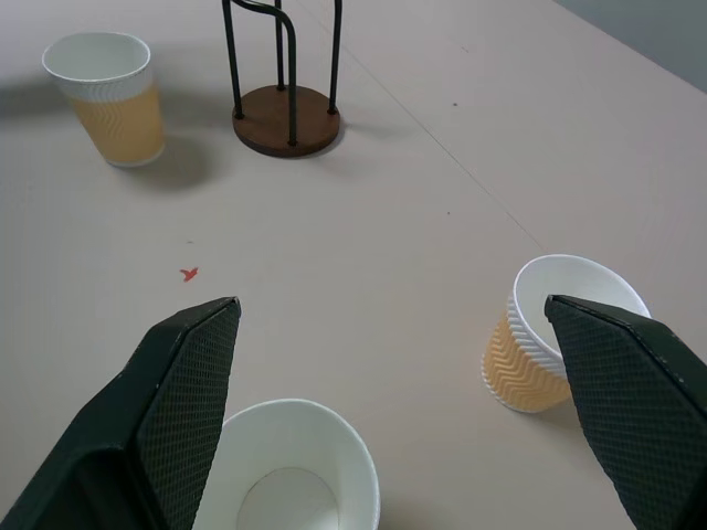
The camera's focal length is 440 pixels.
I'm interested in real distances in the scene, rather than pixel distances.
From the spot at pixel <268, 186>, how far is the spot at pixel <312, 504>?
0.246 m
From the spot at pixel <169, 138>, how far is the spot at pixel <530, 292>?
0.332 m
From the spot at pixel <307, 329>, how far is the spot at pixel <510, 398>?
0.137 m
